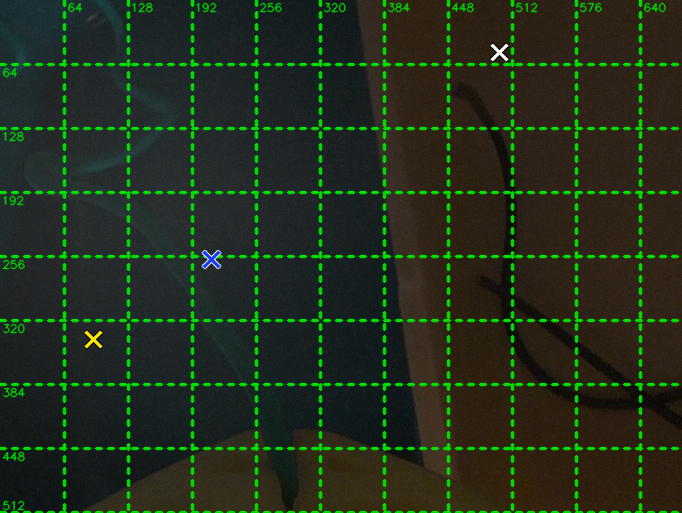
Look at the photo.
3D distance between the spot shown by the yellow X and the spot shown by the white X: 18 centimetres
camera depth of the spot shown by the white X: 22 centimetres
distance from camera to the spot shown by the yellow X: 26 centimetres
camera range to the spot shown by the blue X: 25 centimetres
